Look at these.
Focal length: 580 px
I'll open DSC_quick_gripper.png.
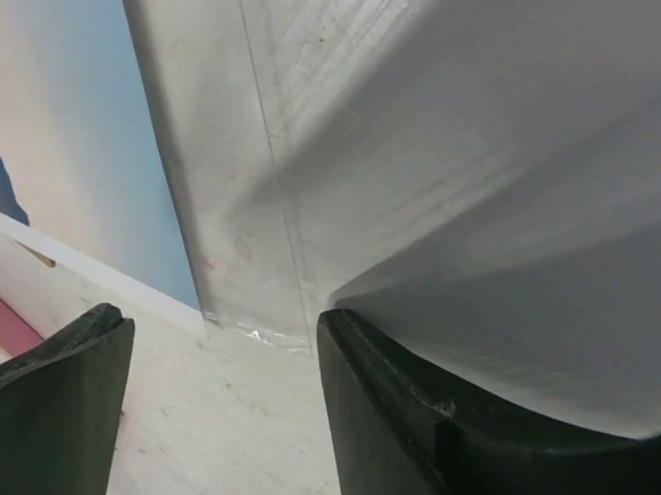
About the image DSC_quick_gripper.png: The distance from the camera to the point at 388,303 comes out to 14.0 cm.
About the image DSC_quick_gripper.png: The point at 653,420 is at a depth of 12.1 cm.
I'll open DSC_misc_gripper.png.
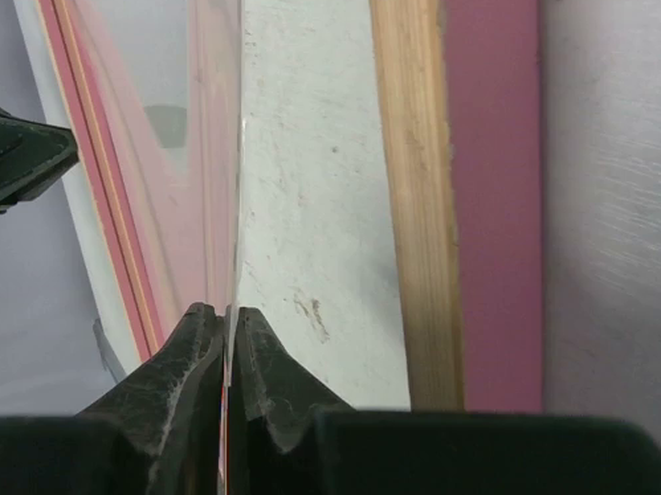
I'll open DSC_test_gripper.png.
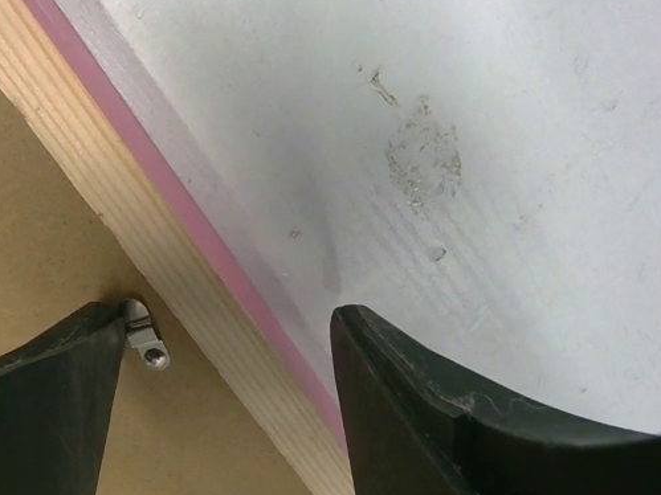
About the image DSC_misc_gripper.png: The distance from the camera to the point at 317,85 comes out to 14.8 cm.
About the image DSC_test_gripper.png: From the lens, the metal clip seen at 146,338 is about 14.9 cm away.
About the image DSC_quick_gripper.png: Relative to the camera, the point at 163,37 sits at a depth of 12.3 cm.
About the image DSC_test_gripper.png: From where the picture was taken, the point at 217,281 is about 13.4 cm away.
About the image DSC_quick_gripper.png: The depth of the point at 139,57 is 13.1 cm.
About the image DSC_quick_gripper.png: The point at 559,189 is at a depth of 10.0 cm.
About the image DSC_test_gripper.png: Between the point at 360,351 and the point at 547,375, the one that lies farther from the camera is the point at 547,375.
